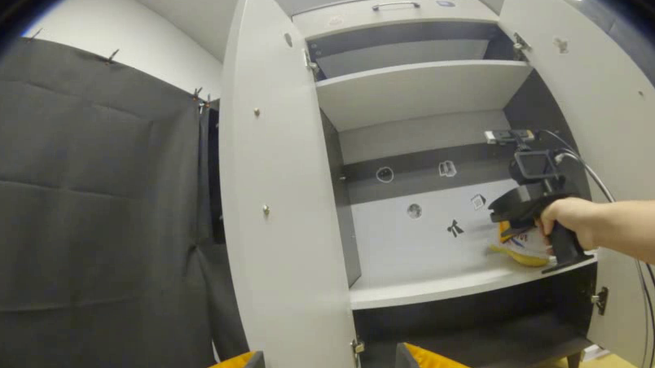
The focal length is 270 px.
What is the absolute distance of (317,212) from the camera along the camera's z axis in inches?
13.19

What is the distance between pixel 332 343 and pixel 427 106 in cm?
63.0

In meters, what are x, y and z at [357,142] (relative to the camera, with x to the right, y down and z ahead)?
(0.079, -0.130, 0.690)

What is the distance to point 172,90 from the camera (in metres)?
1.272

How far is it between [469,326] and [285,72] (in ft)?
2.422

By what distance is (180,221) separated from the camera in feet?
2.809

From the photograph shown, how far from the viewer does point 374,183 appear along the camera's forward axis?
64.7 centimetres

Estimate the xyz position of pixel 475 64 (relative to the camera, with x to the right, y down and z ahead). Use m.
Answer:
(0.316, -0.313, 0.449)

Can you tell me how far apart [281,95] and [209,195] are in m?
0.735

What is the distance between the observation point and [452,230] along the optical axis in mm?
574

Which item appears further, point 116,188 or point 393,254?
point 116,188

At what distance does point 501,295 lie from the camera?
498 millimetres

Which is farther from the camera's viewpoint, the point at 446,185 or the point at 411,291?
the point at 446,185

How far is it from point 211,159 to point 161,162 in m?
0.275

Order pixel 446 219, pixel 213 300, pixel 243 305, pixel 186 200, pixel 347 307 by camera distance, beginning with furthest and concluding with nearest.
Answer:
pixel 186 200, pixel 213 300, pixel 446 219, pixel 347 307, pixel 243 305

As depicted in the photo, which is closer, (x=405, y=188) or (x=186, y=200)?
(x=405, y=188)

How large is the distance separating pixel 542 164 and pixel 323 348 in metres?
0.402

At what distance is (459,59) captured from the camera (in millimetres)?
669

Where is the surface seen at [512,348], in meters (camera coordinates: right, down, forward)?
(0.386, 0.360, 0.326)

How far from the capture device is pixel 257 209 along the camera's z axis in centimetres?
19.2

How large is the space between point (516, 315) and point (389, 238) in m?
0.438

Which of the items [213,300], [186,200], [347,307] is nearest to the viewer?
[347,307]

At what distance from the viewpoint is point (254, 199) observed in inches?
7.55
